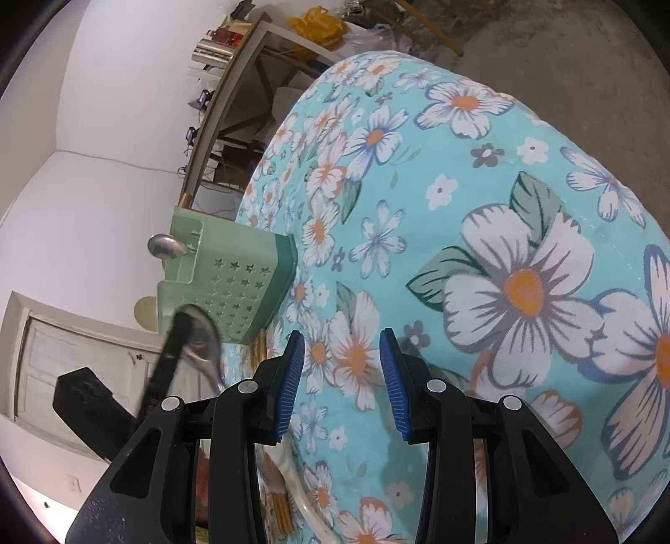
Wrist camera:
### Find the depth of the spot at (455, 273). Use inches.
Roughly 4.0 in.

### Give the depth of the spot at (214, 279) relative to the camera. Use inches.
It's about 9.1 in away.

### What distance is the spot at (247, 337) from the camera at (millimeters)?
Maybe 315 mm.

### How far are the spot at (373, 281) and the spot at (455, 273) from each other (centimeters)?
~5.3 cm

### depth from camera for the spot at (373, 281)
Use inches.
About 5.7 in from the camera.

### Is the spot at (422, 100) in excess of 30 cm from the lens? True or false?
false

